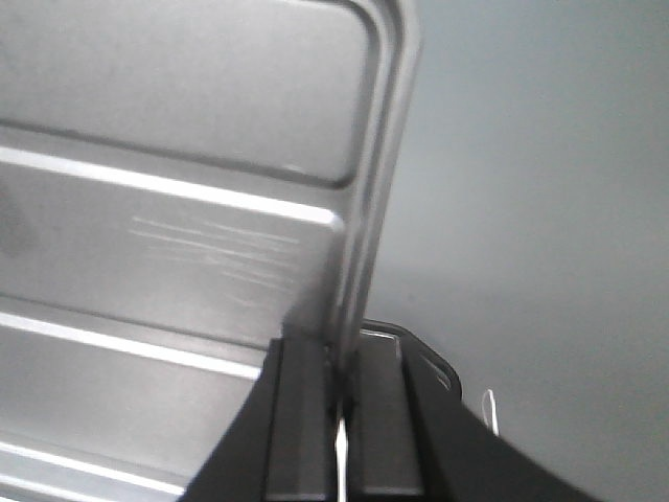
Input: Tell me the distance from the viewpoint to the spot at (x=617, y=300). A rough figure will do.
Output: Along the camera's viewing axis, the spot at (x=617, y=300) is 94 cm out.
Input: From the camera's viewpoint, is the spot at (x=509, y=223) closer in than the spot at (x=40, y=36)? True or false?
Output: False.
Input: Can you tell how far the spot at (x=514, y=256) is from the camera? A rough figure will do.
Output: The spot at (x=514, y=256) lies at roughly 91 cm from the camera.
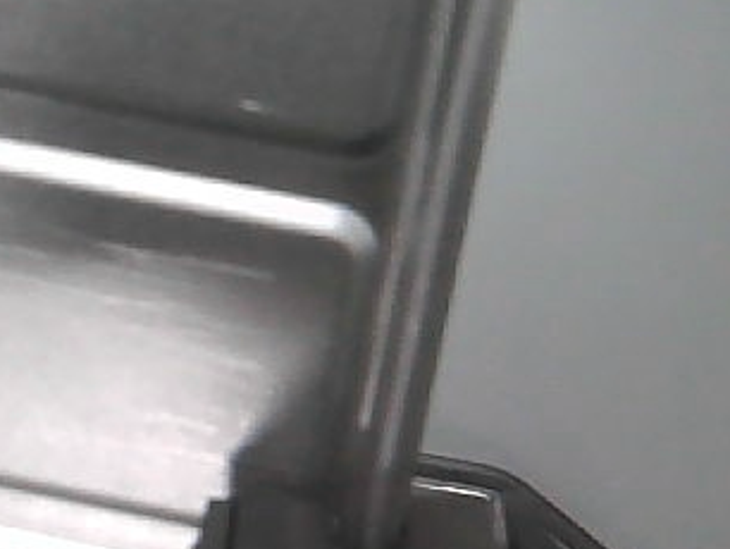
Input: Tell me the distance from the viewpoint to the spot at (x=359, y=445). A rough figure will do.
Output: Along the camera's viewing axis, the spot at (x=359, y=445) is 12 cm out.
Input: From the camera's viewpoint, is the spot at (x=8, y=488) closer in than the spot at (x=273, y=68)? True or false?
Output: False.
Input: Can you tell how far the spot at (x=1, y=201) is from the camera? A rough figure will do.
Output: The spot at (x=1, y=201) lies at roughly 12 cm from the camera.
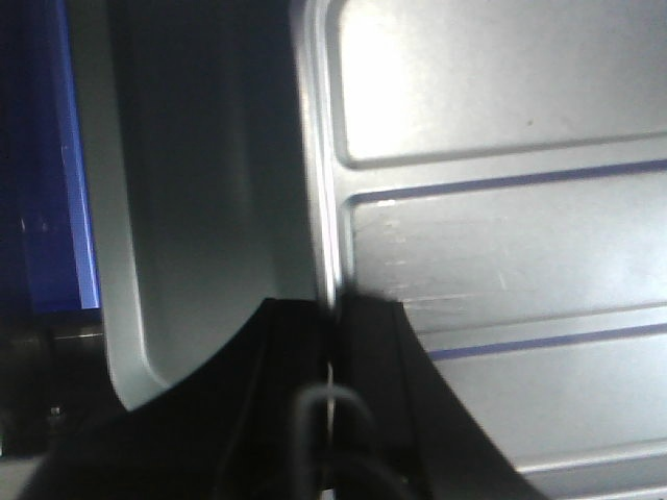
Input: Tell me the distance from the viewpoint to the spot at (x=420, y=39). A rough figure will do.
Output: Along the camera's viewing axis, the spot at (x=420, y=39) is 13 cm out.
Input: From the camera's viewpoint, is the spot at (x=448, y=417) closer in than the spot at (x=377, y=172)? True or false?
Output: True.
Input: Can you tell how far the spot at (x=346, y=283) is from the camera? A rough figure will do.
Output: The spot at (x=346, y=283) lies at roughly 12 cm from the camera.
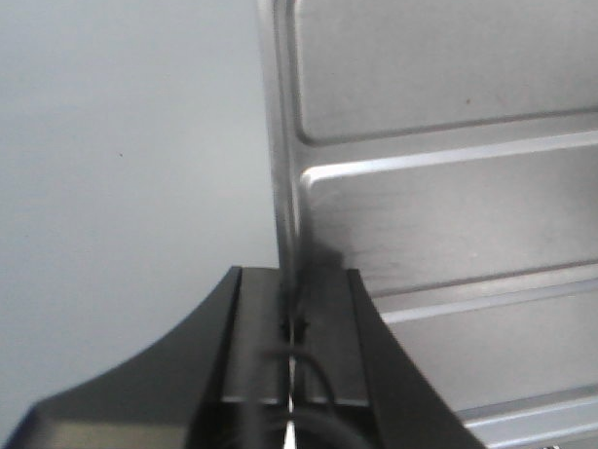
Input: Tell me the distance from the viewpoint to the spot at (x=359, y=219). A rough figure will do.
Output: Along the camera's viewing axis, the spot at (x=359, y=219) is 12 cm out.
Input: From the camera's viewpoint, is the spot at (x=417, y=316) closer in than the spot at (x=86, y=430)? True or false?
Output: False.
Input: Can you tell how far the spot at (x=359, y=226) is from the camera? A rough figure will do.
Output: The spot at (x=359, y=226) lies at roughly 12 cm from the camera.
